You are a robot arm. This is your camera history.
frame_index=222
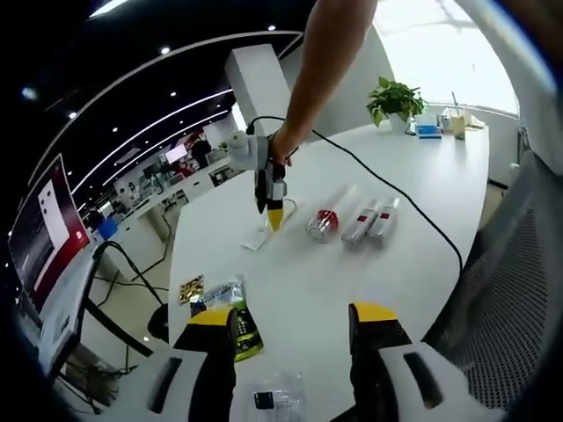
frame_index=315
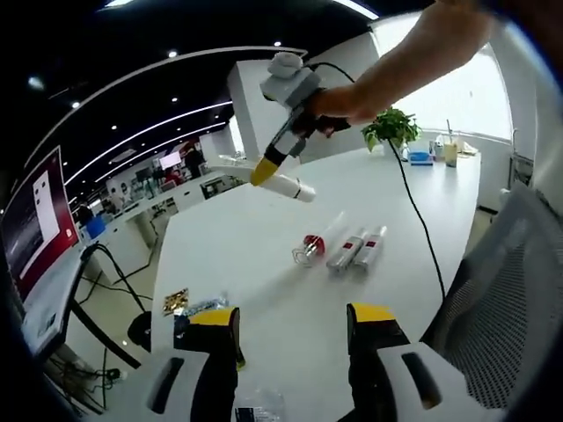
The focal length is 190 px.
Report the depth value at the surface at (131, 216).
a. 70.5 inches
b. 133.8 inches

a

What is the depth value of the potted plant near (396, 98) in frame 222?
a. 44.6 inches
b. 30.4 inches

b

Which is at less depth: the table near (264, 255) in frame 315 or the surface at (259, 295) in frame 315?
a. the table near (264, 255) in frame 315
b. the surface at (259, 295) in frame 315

b

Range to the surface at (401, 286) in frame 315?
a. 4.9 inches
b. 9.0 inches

b

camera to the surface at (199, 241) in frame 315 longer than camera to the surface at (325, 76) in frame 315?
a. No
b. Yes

a

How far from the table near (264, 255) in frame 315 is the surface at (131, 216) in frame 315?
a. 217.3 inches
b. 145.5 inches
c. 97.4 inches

c

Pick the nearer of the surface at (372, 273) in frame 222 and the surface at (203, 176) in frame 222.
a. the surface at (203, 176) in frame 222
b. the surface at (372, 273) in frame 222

b

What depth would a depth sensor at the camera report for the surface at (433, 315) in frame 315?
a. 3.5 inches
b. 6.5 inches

b

